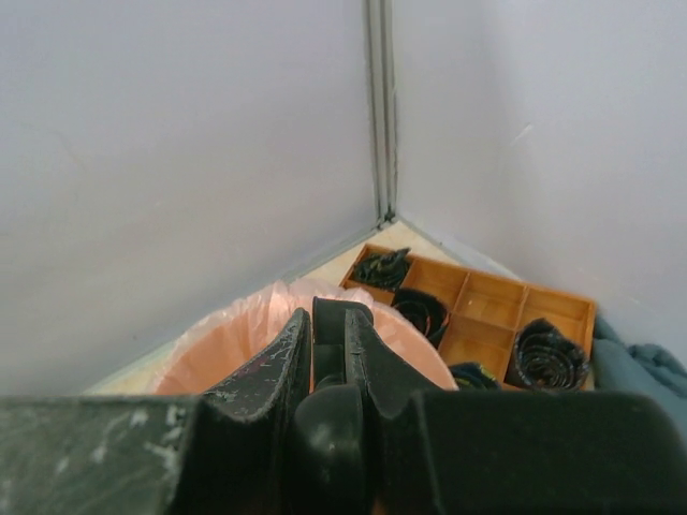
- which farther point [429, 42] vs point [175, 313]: Point [175, 313]
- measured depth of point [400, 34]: 62.0cm
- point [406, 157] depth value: 75.5cm
